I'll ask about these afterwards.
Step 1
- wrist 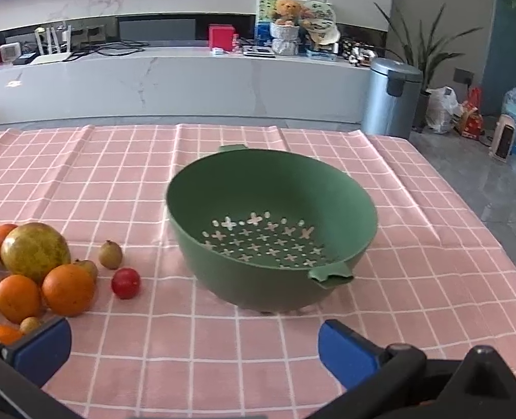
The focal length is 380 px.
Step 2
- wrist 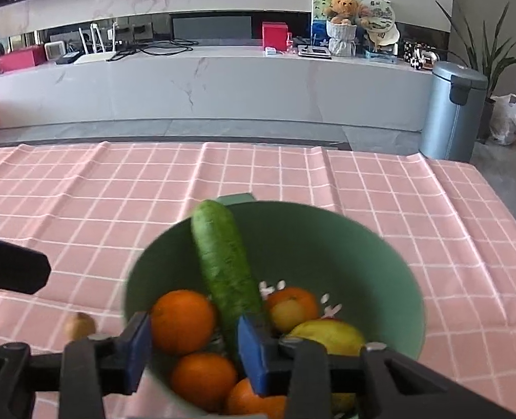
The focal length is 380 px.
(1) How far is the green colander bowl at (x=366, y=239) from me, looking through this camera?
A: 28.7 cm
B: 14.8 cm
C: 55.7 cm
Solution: A
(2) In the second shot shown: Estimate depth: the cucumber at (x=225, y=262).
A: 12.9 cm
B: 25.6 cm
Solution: B
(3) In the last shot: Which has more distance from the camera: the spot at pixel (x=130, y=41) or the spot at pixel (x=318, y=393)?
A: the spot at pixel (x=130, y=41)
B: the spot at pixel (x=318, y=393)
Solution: A
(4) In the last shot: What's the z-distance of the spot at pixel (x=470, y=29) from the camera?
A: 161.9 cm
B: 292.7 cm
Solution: A
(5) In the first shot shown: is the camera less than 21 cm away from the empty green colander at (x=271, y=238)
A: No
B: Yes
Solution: A
